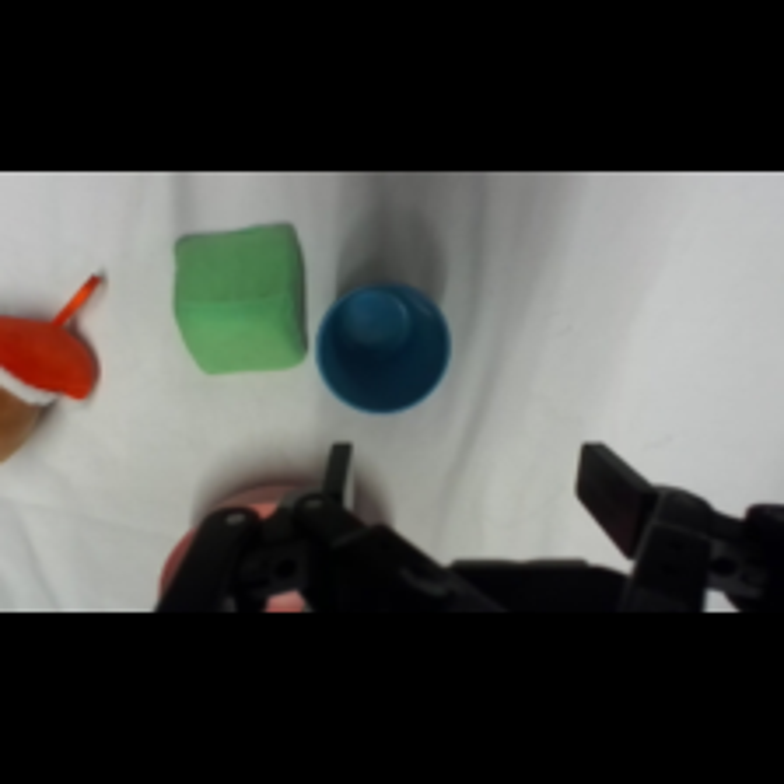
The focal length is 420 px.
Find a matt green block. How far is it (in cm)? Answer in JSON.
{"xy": [239, 299], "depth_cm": 27.0}
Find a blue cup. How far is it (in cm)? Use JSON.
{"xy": [383, 348], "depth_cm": 32.7}
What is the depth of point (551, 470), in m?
0.38
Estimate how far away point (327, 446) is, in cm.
35.4
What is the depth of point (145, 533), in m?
0.37
